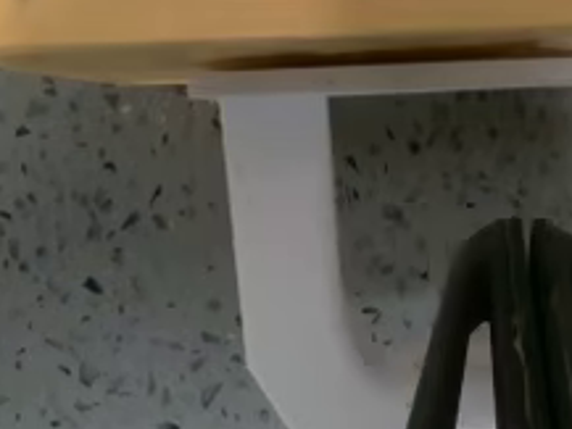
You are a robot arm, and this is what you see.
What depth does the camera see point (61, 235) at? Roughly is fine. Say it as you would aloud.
one hundred sixty-nine millimetres
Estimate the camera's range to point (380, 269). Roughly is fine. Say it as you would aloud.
one hundred sixty-five millimetres
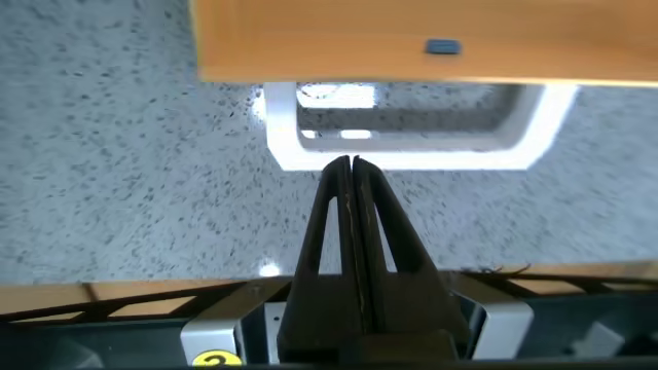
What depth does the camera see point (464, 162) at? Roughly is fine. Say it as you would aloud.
one hundred ninety-one millimetres
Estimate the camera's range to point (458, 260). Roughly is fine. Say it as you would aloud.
two hundred sixty-four millimetres
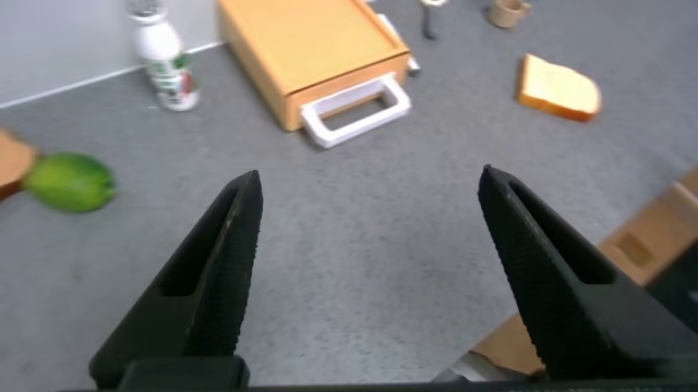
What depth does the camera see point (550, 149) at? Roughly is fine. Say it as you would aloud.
five hundred forty millimetres
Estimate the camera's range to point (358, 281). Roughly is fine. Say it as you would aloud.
four hundred seven millimetres
